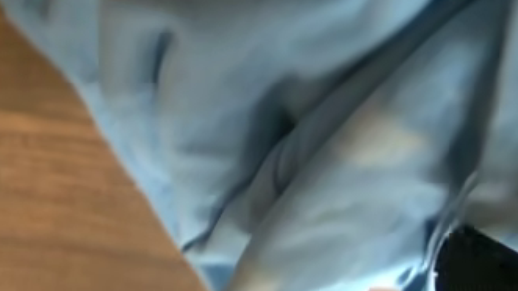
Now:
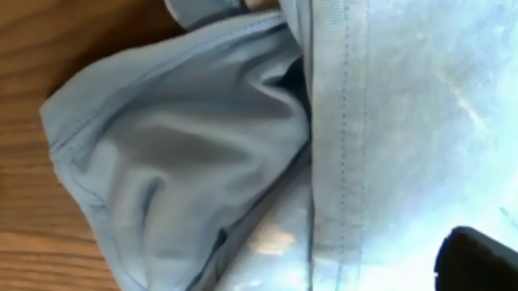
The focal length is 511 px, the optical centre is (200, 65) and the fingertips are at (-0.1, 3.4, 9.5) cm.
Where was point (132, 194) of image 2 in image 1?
[128, 56]
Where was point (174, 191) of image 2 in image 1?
[198, 52]
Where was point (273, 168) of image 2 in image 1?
[394, 4]
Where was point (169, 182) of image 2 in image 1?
[188, 36]
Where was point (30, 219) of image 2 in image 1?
[3, 91]
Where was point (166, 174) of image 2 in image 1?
[182, 22]
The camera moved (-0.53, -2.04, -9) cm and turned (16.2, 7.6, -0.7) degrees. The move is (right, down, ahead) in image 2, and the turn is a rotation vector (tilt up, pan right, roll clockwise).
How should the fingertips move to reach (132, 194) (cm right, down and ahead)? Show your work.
Same point in image 1: (128, 56)
Lens distortion: small
Corrected for the turn = (128, 56) rotated by (-16.2, -7.6, 0.7) degrees = (52, 204)
Disparity in x = 52 - 132 = -80 px
Pixels from centre = 52 - 200 = -148 px
Depth = (focal length * move right - pixels from centre * move ahead) / disparity = (511 * (-0.53) - (-148) * (-9)) / (-80) = (-270.83 - 1332) / (-80) = -1602.83 / (-80) = 20.0 cm
Right of the camera = (x - centre x) * depth / focal length = (132 - 200) * 20.0 / 511 = -2.7 cm
Down from the camera = (y - centre y) * depth / focal length = (194 - 65) * 20.0 / 511 = 5.0 cm
Offset = (right, down, depth) - fingertips = (-2.7, 5.0, 20.0) - (-0.1, 3.4, 9.5) = (-2.6, 1.6, 10.5) cm
Is that point where the fingertips would close? no
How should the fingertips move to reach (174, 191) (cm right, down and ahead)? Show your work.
Same point in image 1: (198, 52)
Lens distortion: small
Corrected for the turn = (198, 52) rotated by (-16.2, -7.6, 0.7) degrees = (127, 200)
Disparity in x = 127 - 174 = -47 px
Pixels from centre = 127 - 200 = -73 px
Depth = (focal length * move right - pixels from centre * move ahead) / disparity = (511 * (-0.53) - (-73) * (-9)) / (-47) = (-270.83 - 657) / (-47) = -927.83 / (-47) = 19.7 cm
Right of the camera = (x - centre x) * depth / focal length = (174 - 200) * 19.7 / 511 = -1.0 cm
Down from the camera = (y - centre y) * depth / focal length = (191 - 65) * 19.7 / 511 = 4.9 cm
Offset = (right, down, depth) - fingertips = (-1.0, 4.9, 19.7) - (-0.1, 3.4, 9.5) = (-0.9, 1.5, 10.2) cm
Is that point where the fingertips would close? no
